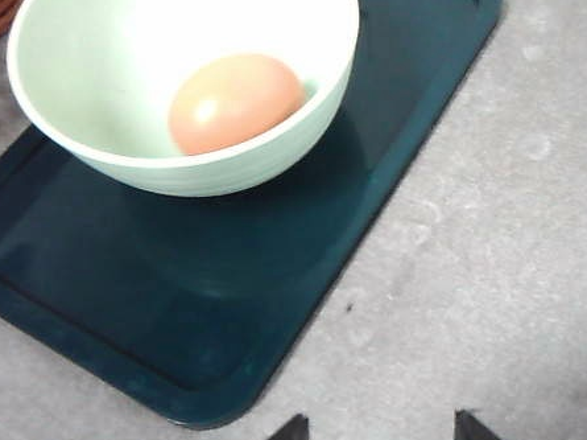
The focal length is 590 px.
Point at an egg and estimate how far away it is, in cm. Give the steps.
Location: (235, 102)
Edges: (170, 131), (292, 70)
Span in pixels = sqrt((292 - 170)^2 + (131 - 70)^2) = 136 px
Actual span ≈ 5.7 cm
Depth = focal length * actual span / span in pixels = 590 * 5.7 / 136 = 24.7 cm
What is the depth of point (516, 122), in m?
0.284
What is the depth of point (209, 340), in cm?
24.0
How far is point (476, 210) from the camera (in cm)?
26.6
